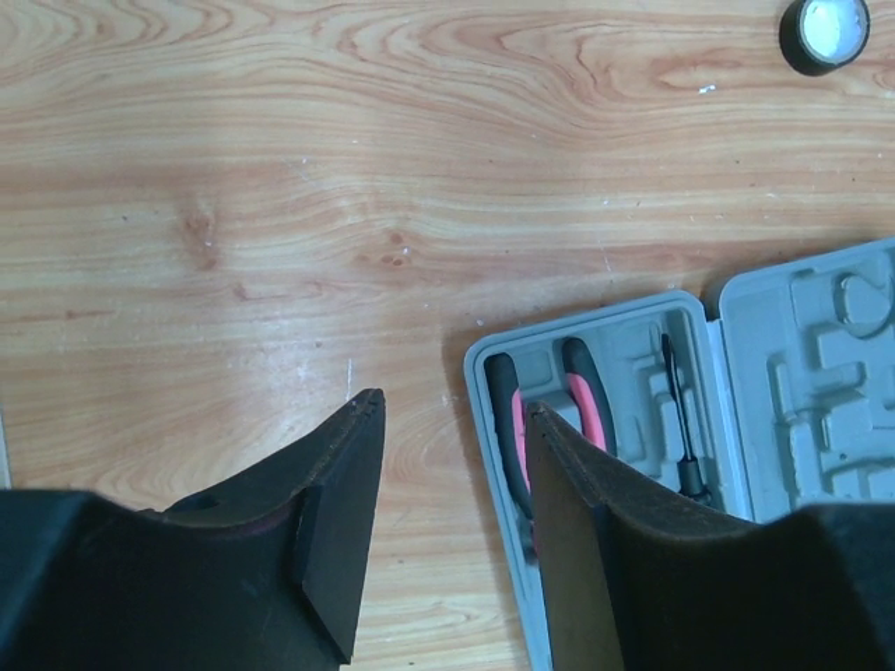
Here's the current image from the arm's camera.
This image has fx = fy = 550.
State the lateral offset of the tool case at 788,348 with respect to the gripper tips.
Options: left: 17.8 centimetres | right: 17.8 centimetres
right: 17.8 centimetres
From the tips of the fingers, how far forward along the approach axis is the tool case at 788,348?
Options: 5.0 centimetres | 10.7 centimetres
10.7 centimetres
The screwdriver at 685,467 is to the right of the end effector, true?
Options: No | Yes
Yes
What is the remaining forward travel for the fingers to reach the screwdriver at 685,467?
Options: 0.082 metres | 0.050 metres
0.050 metres
